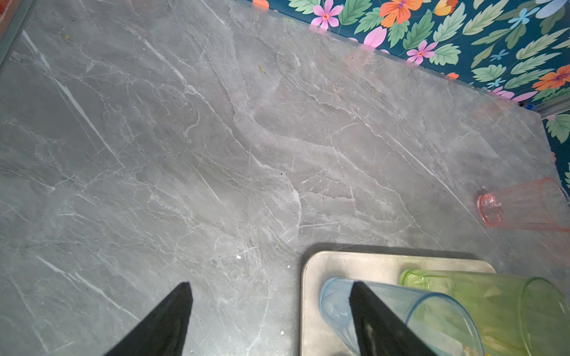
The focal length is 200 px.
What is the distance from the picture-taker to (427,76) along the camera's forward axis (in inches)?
18.24

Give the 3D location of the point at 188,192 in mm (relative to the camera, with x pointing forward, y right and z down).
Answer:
(263, -112, 15)

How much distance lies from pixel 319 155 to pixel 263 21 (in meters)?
0.256

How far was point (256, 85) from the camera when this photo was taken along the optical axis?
33.0cm

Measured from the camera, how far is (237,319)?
0.802ft

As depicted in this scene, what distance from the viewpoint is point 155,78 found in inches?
11.25

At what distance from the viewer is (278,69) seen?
35.0cm

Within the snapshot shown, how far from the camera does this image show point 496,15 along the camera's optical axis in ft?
1.266

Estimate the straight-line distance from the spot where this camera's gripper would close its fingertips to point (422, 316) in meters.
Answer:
0.189

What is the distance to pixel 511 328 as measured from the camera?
222 mm

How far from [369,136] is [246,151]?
0.234 meters

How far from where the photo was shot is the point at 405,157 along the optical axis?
15.16 inches

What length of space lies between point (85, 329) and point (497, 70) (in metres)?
0.893

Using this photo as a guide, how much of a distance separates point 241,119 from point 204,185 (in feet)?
0.362

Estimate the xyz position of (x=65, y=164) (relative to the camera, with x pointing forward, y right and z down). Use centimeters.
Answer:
(23.3, -24.2, -1.7)

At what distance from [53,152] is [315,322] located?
0.376m

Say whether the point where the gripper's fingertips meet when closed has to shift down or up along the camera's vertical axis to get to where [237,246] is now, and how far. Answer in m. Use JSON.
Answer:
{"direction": "down", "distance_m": 0.031}

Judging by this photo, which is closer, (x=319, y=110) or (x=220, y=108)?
(x=220, y=108)

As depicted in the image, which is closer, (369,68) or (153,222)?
(153,222)

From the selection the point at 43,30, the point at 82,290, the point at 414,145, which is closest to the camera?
the point at 82,290

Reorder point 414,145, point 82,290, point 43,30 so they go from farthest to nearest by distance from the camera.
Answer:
1. point 414,145
2. point 43,30
3. point 82,290

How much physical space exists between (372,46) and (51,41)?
1.842 ft

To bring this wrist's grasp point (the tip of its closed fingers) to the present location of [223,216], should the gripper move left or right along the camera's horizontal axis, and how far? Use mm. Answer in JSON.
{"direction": "left", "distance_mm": 66}

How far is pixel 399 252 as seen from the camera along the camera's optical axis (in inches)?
13.06

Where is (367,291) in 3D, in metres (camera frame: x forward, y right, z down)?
(0.084, 0.039, 0.044)

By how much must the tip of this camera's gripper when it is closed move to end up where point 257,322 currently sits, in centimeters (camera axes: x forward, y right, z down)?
(15.6, -1.9, 11.6)

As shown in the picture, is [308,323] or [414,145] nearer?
[308,323]
